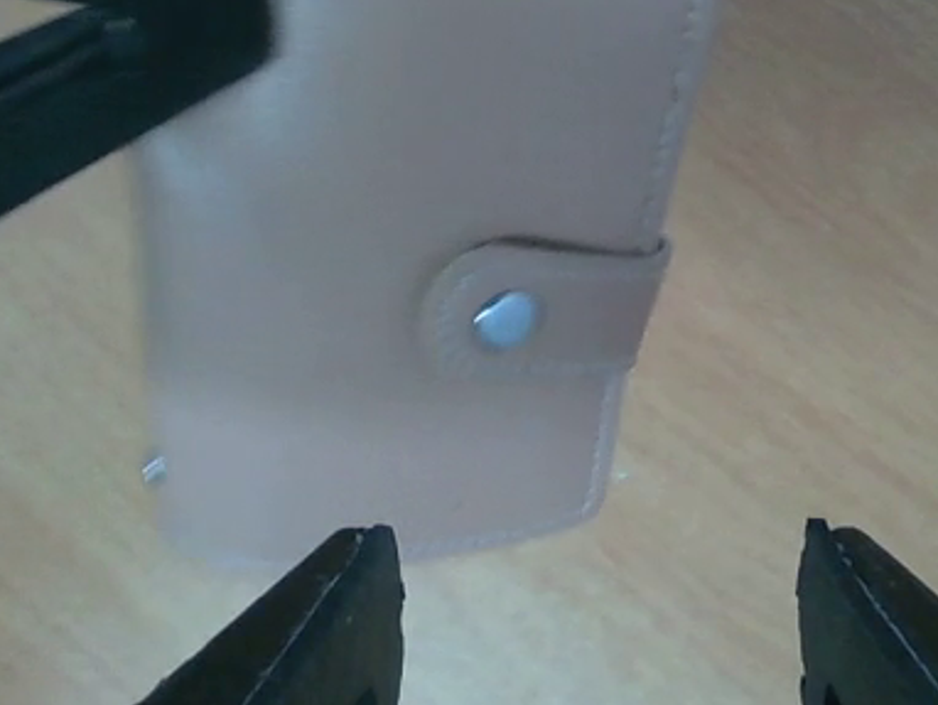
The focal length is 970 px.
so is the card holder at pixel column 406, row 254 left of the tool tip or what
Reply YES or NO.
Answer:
YES
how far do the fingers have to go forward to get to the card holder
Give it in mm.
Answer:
47 millimeters
